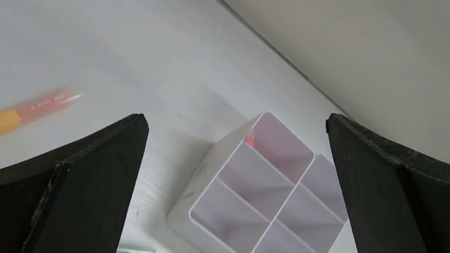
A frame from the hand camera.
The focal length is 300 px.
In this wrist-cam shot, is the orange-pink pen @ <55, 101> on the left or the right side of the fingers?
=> left
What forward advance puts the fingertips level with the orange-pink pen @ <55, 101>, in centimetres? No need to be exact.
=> 13
